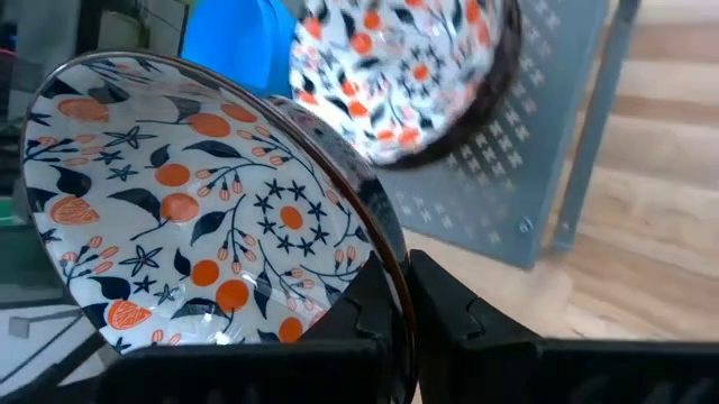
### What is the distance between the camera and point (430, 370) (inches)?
2.9in

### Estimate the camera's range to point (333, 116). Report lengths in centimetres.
23.0cm

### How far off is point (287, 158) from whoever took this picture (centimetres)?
13.2cm

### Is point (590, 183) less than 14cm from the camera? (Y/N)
N

